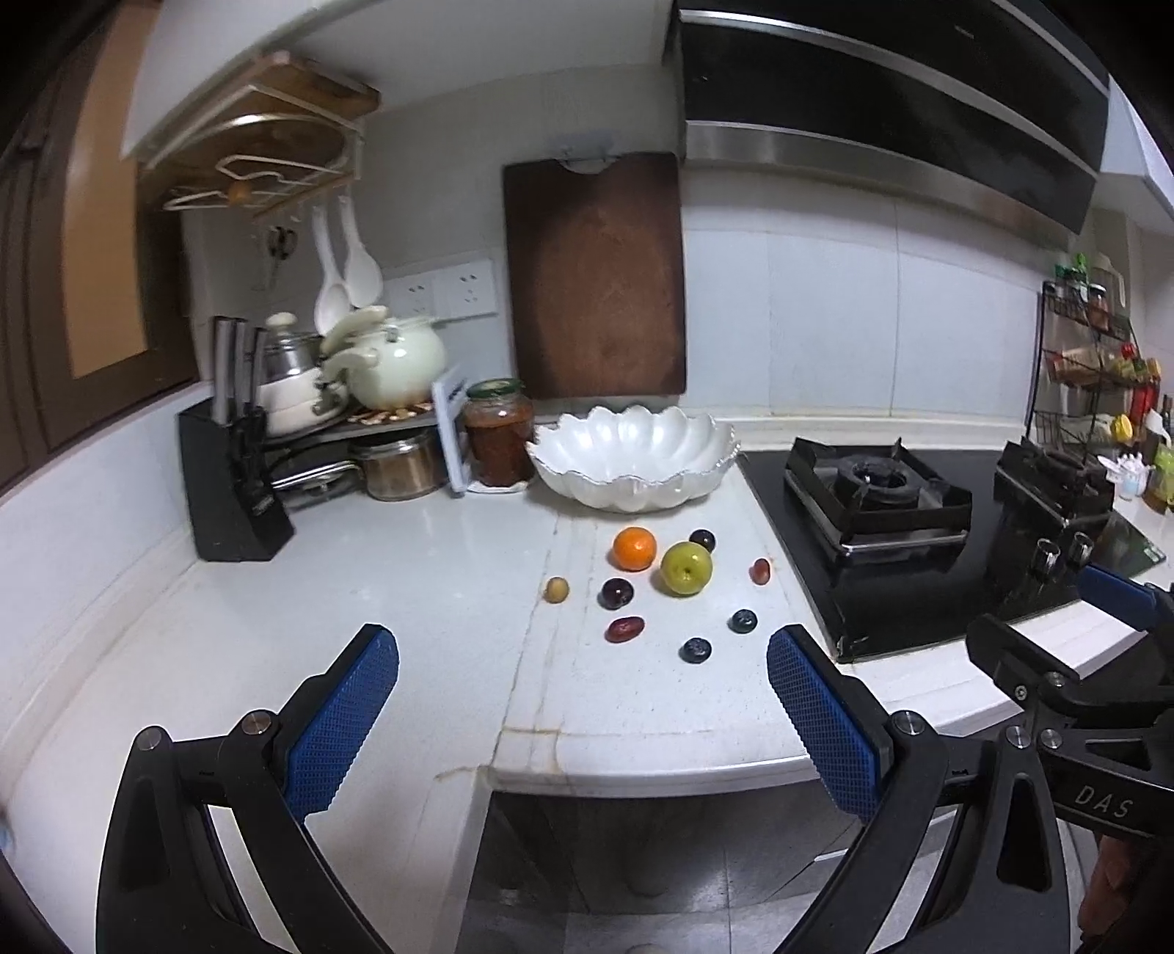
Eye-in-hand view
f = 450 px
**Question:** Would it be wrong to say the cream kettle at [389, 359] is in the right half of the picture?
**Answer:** Yes.

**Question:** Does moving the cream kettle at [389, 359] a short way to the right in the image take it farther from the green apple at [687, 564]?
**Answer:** No.

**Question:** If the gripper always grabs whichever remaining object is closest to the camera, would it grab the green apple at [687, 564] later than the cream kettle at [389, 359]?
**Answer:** No.

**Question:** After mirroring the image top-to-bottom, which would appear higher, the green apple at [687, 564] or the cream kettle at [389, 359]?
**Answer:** The green apple.

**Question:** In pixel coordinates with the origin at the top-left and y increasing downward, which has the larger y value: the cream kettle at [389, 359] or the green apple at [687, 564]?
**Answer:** The green apple.

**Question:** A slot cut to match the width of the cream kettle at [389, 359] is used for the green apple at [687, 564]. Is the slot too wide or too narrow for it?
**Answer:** Too wide.

